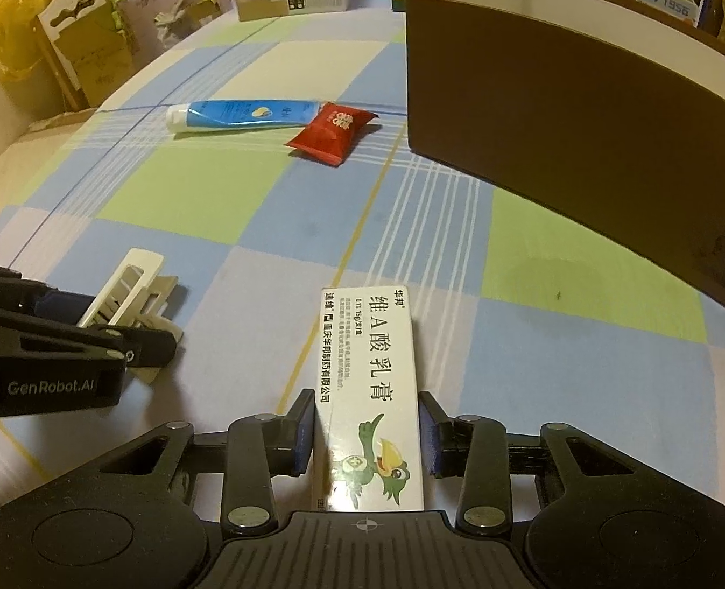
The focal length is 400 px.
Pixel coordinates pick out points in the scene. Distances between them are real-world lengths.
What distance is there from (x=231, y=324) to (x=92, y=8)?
5.174ft

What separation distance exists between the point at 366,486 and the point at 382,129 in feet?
0.880

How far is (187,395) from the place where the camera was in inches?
7.10

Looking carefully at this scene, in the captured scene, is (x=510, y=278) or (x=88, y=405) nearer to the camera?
(x=88, y=405)

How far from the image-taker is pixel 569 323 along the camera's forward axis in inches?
7.46

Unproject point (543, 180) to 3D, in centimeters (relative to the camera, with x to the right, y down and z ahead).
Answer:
(11.2, -7.1, 22.6)

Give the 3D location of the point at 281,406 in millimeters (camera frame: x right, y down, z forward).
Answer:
(-37, 51, 175)

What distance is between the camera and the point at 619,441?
0.492 feet

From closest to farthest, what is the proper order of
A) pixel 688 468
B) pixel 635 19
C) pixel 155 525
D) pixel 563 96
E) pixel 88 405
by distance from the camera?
pixel 155 525 < pixel 88 405 < pixel 688 468 < pixel 563 96 < pixel 635 19

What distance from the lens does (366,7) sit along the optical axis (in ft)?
1.714

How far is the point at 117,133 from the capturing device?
35.7 cm

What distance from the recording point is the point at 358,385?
0.135 metres

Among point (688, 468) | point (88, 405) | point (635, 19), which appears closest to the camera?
point (88, 405)

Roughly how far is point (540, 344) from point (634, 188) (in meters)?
0.108

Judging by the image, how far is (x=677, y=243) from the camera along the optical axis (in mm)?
186

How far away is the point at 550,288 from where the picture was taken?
20.3 cm

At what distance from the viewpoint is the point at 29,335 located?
9.6 cm

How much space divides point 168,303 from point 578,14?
44.9cm

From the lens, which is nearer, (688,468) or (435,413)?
(435,413)

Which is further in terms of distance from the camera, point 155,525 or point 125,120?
point 125,120

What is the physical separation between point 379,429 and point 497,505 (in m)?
0.068

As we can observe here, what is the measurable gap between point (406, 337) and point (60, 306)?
17.0 centimetres

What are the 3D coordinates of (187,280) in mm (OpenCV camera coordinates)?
(-103, -9, 223)
